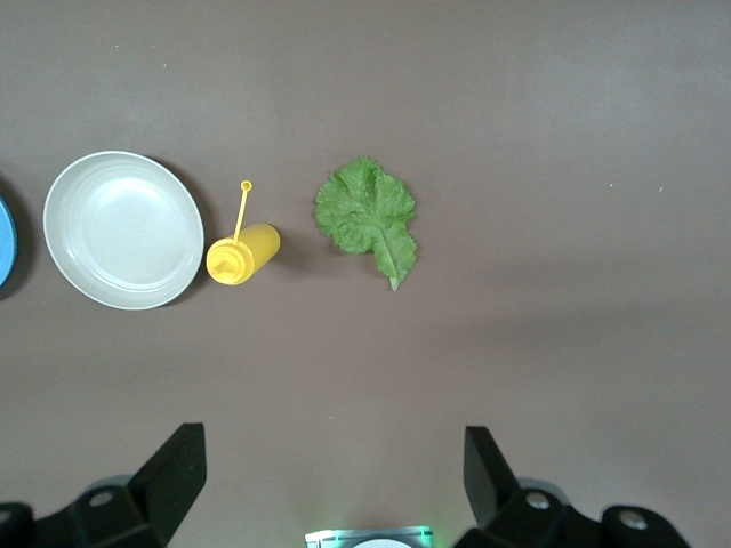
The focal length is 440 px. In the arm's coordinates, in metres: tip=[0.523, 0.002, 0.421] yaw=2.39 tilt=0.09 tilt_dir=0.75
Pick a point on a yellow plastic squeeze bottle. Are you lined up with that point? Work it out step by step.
Yellow plastic squeeze bottle: pixel (234, 257)
Going straight down, the gripper lands at: (358, 255)
Offset right in the image: about -0.117 m
Offset up in the image: about 0.024 m
Image right, in the arm's axes = (cos(yaw), sin(yaw)) = (cos(2.39), sin(2.39)) = (-0.731, 0.683)
Image up, in the arm's axes = (-sin(yaw), cos(yaw)) = (-0.683, -0.731)
Move = offset right * image right + offset up * image up = -0.117 * (-0.731, 0.683) + 0.024 * (-0.683, -0.731) = (0.069, -0.097) m
Target = tip + move = (0.523, 0.002) + (0.069, -0.097) = (0.592, -0.095) m
Length of the move = sqrt(0.069^2 + (-0.097)^2) = 0.119 m
Lined up (within 0.02 m)? 0.119 >= 0.02, so no
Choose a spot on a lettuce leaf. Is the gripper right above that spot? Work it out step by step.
Lettuce leaf: pixel (363, 206)
Going straight down, the gripper lands at: (358, 255)
Offset right in the image: about 0.007 m
Offset up in the image: about 0.066 m
Image right, in the arm's axes = (cos(yaw), sin(yaw)) = (cos(2.39), sin(2.39)) = (-0.731, 0.683)
Image up, in the arm's axes = (-sin(yaw), cos(yaw)) = (-0.683, -0.731)
Move = offset right * image right + offset up * image up = 0.007 * (-0.731, 0.683) + 0.066 * (-0.683, -0.731) = (-0.050, -0.043) m
Target = tip + move = (0.523, 0.002) + (-0.050, -0.043) = (0.473, -0.041) m
Length of the move = sqrt((-0.050)^2 + (-0.043)^2) = 0.066 m
Lined up (within 0.02 m)? 0.066 >= 0.02, so no
